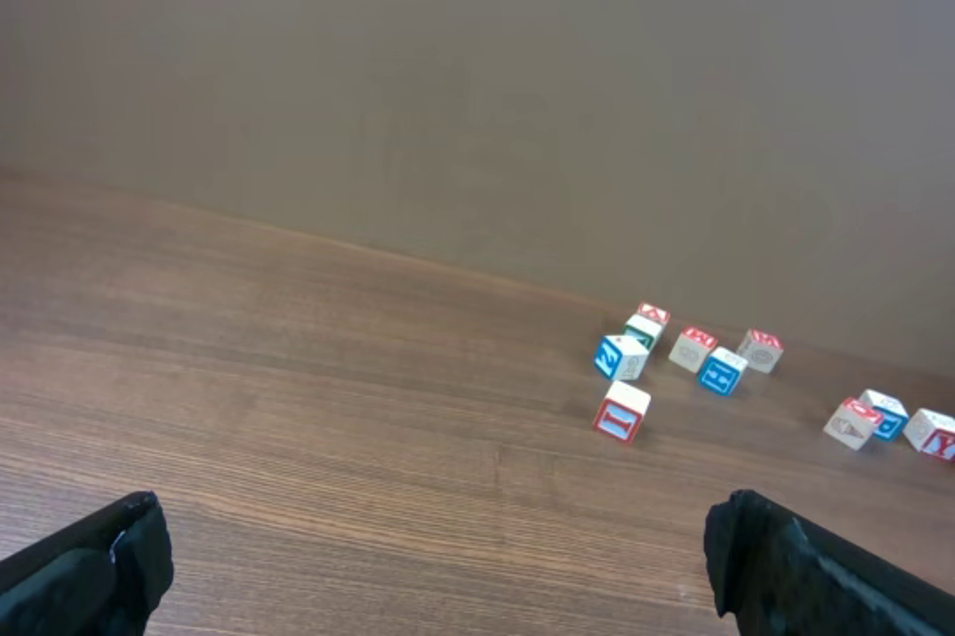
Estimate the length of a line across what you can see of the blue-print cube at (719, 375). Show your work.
Actual size ≈ 4.0 cm
Opposite edges: (711, 390), (733, 352)
Apparent size = √((733 - 711)² + (390 - 352)²) = 44 px
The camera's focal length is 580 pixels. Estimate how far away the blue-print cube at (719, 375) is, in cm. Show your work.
Depth = focal length × actual size / apparent size = 580 × 4.0 / 44 = 52.7 cm
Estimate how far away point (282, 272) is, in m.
0.531
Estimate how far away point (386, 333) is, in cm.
48.3
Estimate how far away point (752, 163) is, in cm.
57.5
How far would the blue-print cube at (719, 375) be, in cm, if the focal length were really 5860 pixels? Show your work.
Depth = focal length × actual size / apparent size = 5860 × 4.0 / 44 = 532.7 cm
